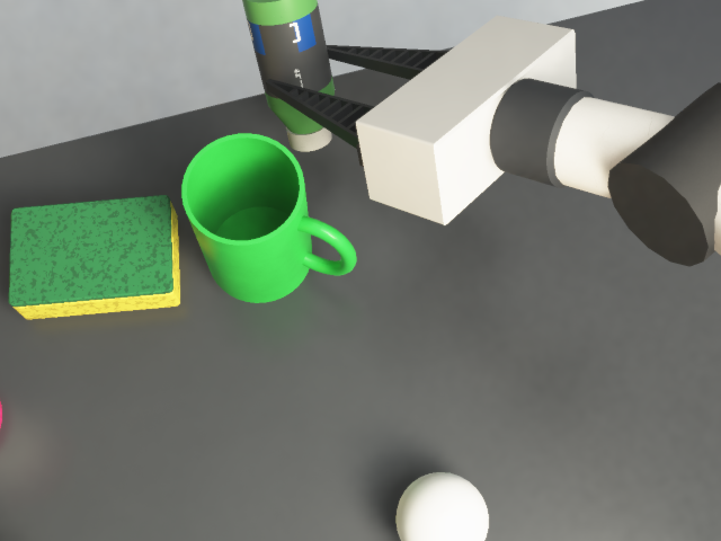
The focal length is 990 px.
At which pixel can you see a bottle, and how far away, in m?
(292, 61), 0.625 m

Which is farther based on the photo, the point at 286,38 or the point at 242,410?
the point at 242,410

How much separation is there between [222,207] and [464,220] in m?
0.17

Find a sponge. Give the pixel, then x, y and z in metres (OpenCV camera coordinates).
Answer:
[94,257], at (-0.179, -0.009, 0.662)

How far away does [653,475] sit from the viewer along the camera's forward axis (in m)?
0.65

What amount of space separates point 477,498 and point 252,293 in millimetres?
201

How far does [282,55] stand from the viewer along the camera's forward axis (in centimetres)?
62.2

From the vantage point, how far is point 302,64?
628 mm

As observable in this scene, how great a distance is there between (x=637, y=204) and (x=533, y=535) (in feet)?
0.82

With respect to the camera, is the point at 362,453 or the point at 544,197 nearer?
the point at 362,453

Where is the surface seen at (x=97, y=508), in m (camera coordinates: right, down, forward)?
(-0.171, 0.155, 0.639)

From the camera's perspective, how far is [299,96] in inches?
24.13

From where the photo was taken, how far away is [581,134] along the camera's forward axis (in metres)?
0.50

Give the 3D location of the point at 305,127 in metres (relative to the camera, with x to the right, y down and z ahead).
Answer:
(-0.037, -0.096, 0.663)

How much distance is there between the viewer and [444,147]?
0.51 meters

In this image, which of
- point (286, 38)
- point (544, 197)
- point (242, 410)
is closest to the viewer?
point (286, 38)

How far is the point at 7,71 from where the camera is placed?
1508mm

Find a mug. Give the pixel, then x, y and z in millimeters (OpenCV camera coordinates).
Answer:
(252, 206), at (-77, -46, 707)

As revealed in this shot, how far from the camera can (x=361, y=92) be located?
74.5cm

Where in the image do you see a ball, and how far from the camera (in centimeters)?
[442,510], 58.4 centimeters

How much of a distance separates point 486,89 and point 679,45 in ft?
0.96
